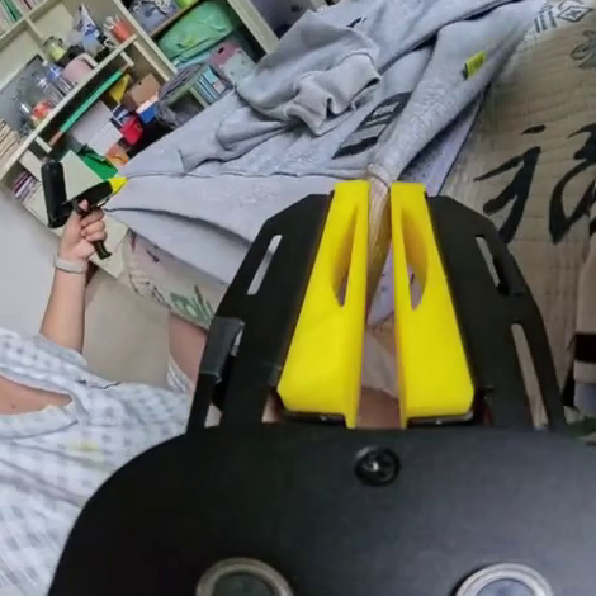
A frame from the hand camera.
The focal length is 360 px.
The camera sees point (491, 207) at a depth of 0.2 meters.
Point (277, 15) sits 2.7 meters from the camera.
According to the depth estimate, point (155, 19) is 2.1 meters from the camera.
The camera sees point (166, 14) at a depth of 2.1 meters.
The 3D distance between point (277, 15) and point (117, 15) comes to 1.6 meters.
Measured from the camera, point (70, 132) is 2.2 meters away.
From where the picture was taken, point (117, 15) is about 1.9 meters away.
